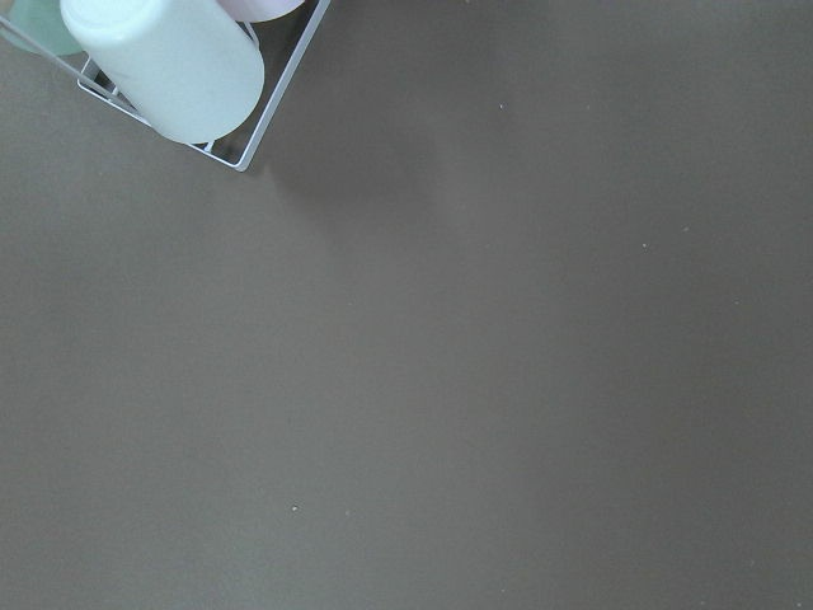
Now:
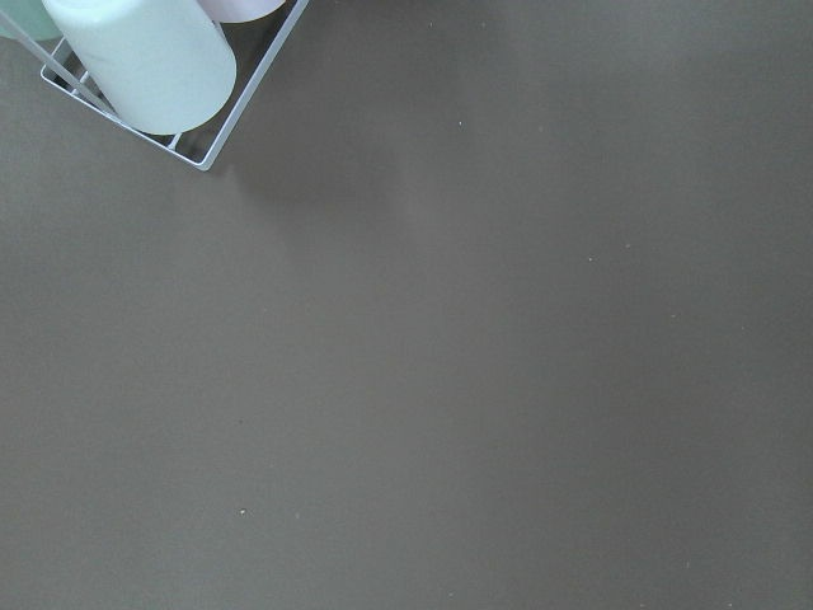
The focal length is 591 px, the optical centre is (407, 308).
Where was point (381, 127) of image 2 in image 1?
[418, 116]
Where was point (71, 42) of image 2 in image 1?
[97, 61]
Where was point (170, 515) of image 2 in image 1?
[226, 512]
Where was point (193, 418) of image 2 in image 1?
[243, 419]
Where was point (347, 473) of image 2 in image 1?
[395, 470]
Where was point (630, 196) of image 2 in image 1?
[687, 175]
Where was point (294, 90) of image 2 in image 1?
[326, 83]
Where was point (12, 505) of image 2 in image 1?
[78, 503]
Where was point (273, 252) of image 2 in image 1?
[313, 251]
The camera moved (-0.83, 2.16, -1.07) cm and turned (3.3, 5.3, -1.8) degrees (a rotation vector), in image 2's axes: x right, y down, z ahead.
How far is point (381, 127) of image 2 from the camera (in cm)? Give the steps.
Match in image 1: (418, 116)
Lens distortion: small
Corrected for the turn = (418, 116) rotated by (-3.3, -5.3, 1.8) degrees = (369, 152)
Shift in y = 152 - 127 = 25 px
Pixels from centre = 152 - 308 = -156 px
Depth = (focal length × move down - pixels from centre × move ahead) / shift = (591 × 2.16 - (-156) × (-1.07)) / 25 = (1276.56 - 166.92) / 25 = 1109.64 / 25 = 44.4 cm
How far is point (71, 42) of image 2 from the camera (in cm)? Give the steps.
Match in image 1: (97, 61)
Lens distortion: small
Corrected for the turn = (97, 61) rotated by (-3.3, -5.3, 1.8) degrees = (40, 77)
Shift in y = 77 - 42 = 35 px
Pixels from centre = 77 - 308 = -231 px
Depth = (focal length × move down - pixels from centre × move ahead) / shift = (591 × 2.16 - (-231) × (-1.07)) / 35 = (1276.56 - 247.17) / 35 = 1029.39 / 35 = 29.4 cm
